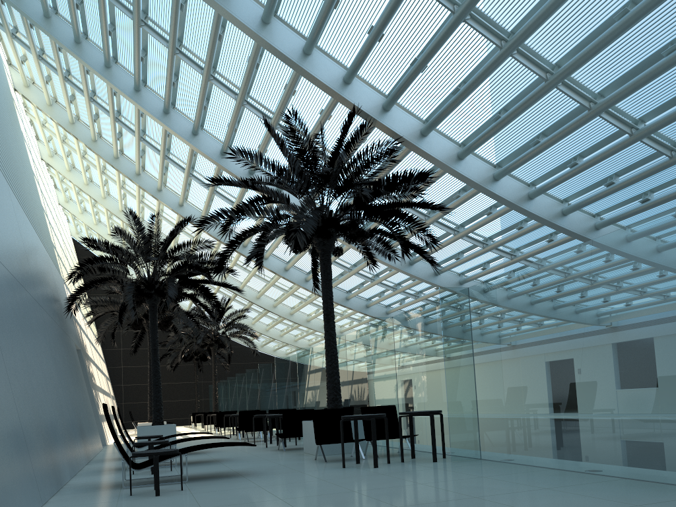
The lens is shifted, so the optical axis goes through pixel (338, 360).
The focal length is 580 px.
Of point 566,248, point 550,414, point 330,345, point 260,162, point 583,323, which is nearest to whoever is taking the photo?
point 583,323

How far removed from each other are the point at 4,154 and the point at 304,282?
13.1m

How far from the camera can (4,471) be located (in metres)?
5.25

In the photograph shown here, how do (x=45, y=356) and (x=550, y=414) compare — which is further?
(x=45, y=356)

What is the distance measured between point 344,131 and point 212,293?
671 centimetres

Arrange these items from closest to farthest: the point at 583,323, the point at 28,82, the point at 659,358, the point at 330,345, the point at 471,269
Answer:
1. the point at 659,358
2. the point at 583,323
3. the point at 330,345
4. the point at 471,269
5. the point at 28,82

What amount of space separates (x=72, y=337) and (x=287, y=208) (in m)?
8.45

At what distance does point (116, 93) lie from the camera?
693 inches

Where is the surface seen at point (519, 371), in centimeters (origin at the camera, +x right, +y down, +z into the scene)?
(246, 14, 778)

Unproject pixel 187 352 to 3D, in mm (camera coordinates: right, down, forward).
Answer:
(-9277, -477, 35395)

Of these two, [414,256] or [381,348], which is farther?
[414,256]

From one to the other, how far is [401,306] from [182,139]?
35.1 feet

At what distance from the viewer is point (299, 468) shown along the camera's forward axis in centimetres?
893

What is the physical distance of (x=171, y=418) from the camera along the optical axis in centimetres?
3966

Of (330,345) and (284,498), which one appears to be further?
(330,345)

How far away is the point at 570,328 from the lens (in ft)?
22.5

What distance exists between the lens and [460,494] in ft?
18.8

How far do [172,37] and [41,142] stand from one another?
17.1 metres

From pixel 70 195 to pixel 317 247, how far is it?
26.0m

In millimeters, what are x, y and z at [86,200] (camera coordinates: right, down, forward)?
(-13171, -8380, 30099)

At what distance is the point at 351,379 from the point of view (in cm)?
1395

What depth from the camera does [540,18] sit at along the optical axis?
28.2 feet

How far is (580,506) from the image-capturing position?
481 centimetres
